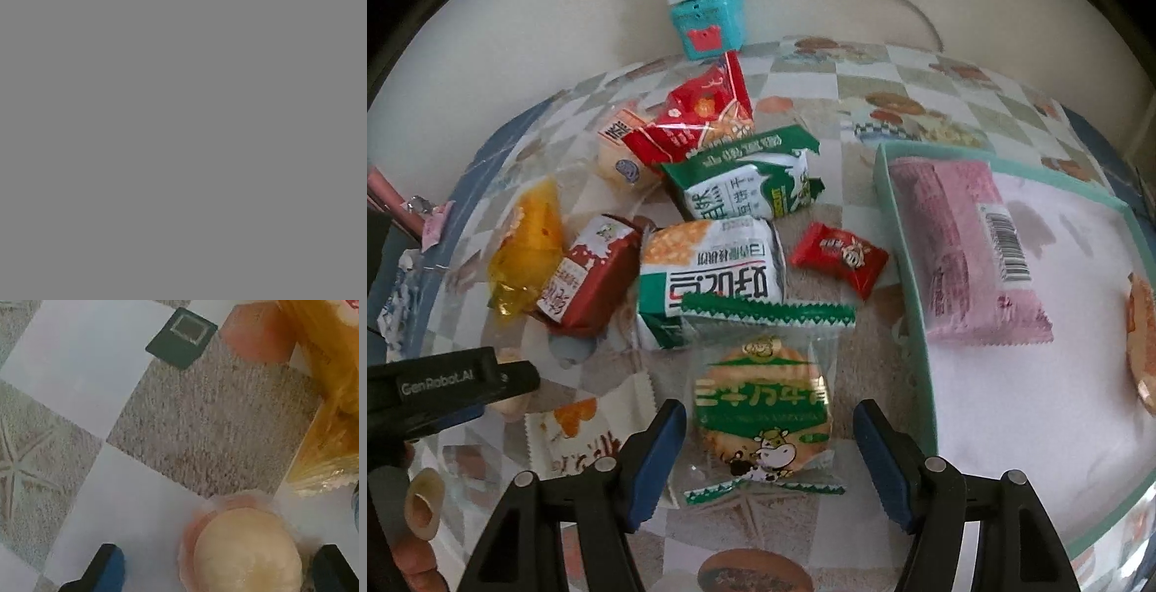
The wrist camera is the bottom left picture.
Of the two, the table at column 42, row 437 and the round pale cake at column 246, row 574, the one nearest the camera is the round pale cake.
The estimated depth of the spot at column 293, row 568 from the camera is 0.105 m.
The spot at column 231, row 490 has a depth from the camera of 0.122 m.
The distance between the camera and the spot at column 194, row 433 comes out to 0.126 m.
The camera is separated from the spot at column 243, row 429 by 0.125 m.
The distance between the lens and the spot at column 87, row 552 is 0.125 m.
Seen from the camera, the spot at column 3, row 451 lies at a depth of 0.135 m.
